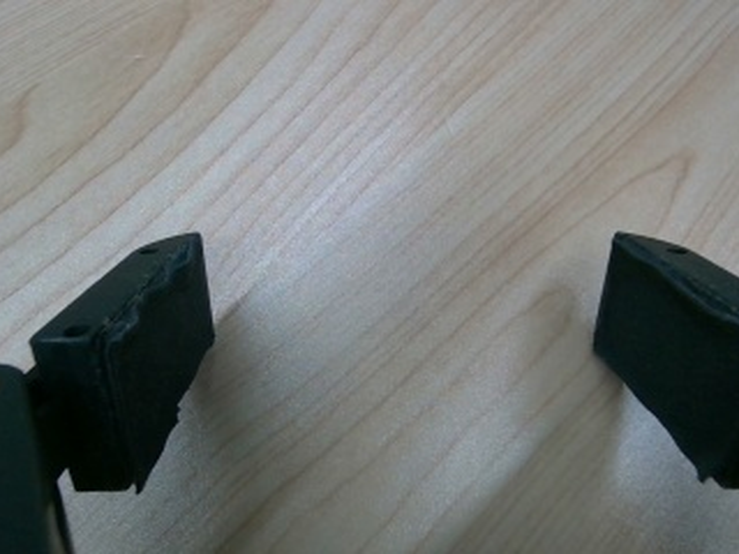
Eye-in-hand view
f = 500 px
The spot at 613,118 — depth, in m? 0.127 m
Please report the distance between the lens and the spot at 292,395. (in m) 0.099 m
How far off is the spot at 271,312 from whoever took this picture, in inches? 4.2 in
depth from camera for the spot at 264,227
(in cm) 11.4 cm
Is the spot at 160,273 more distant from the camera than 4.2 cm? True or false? true
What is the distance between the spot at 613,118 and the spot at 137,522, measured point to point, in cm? 13.9 cm
